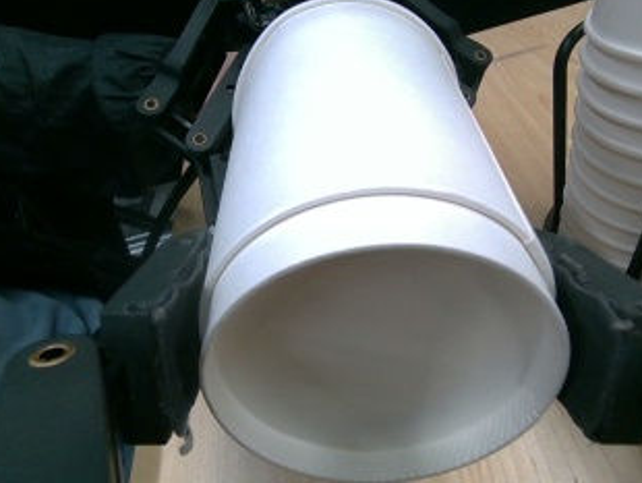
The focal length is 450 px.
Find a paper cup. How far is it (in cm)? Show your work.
Pixel: (386, 353)
Edge pixels: (214, 237), (535, 237)
Size in pixels = 535 - 214 = 321 px
Real size ≈ 5.4 cm
Depth = focal length × real size / size in pixels = 450 × 5.4 / 321 = 7.6 cm
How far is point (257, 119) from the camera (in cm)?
10.0
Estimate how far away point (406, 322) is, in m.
0.077
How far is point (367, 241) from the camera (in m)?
0.062
